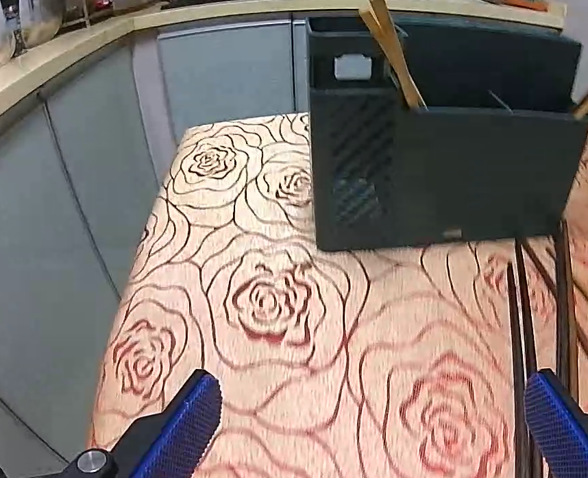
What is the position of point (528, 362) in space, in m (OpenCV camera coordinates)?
(0.142, 0.076, 0.221)

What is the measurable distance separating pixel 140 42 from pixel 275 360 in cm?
107.8

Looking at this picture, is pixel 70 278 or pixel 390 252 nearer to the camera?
pixel 390 252

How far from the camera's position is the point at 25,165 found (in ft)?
2.038

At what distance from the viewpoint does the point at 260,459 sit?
0.198 metres

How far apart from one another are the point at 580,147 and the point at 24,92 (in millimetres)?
778

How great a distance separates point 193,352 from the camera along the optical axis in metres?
0.258

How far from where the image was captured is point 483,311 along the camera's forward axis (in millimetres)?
261

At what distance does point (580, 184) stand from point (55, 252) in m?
0.843

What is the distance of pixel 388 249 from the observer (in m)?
0.320

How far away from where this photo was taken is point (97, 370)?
832 mm

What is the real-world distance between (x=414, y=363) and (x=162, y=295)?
0.184 metres

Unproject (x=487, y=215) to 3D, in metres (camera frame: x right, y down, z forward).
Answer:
(0.148, -0.019, 0.301)

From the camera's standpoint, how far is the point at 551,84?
0.271 m

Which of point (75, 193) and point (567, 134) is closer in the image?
point (567, 134)

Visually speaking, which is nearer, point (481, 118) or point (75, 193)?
point (481, 118)

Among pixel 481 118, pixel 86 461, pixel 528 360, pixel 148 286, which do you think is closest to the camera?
pixel 86 461

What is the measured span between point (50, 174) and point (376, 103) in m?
0.695

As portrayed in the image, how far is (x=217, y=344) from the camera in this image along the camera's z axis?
0.262m

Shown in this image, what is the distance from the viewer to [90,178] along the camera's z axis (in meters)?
0.865

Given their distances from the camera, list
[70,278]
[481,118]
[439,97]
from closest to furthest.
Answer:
[481,118]
[439,97]
[70,278]

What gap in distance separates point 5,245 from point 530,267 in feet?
2.331

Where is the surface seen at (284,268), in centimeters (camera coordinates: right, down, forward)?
(-0.7, 2.2, 31.3)
